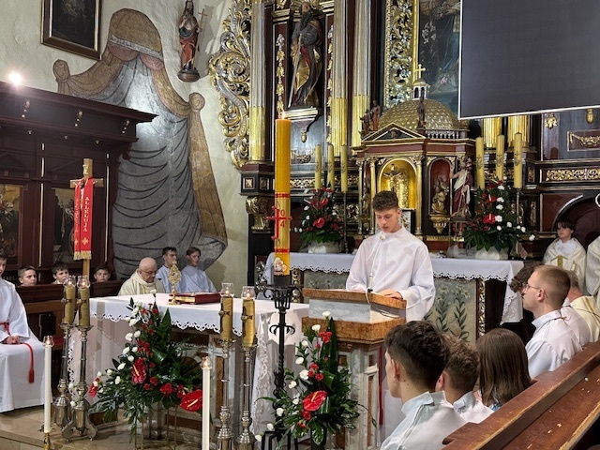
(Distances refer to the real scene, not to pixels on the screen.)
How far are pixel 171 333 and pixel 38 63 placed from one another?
5.23m

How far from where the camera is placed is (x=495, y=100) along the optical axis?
339cm

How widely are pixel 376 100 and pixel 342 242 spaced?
2218mm

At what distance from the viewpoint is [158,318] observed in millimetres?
5383

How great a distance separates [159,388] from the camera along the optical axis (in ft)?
17.0

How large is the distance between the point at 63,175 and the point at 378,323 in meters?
5.93

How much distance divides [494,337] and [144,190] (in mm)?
8174

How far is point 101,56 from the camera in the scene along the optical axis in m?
10.0

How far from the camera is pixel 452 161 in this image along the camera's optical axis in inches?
364

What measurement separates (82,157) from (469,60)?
7098mm

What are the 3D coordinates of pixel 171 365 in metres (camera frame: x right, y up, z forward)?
(-0.95, -1.03, 5.31)

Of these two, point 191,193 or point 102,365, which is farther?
point 191,193

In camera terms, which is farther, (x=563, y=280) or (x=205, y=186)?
(x=205, y=186)

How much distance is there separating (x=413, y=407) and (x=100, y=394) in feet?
11.0

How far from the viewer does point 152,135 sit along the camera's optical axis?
10898 mm

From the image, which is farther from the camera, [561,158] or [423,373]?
[561,158]

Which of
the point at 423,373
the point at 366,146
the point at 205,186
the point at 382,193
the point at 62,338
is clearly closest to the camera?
the point at 423,373

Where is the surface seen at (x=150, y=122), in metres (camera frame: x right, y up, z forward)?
(-2.22, 1.52, 10.74)

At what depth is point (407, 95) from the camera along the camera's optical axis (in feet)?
34.3

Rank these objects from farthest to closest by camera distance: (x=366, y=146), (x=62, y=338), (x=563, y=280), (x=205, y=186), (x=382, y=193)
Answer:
(x=205, y=186) > (x=366, y=146) > (x=62, y=338) > (x=382, y=193) > (x=563, y=280)

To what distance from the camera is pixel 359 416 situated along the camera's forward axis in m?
4.59

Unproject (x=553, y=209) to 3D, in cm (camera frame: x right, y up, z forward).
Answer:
(324, 20, 926)

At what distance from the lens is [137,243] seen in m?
10.5
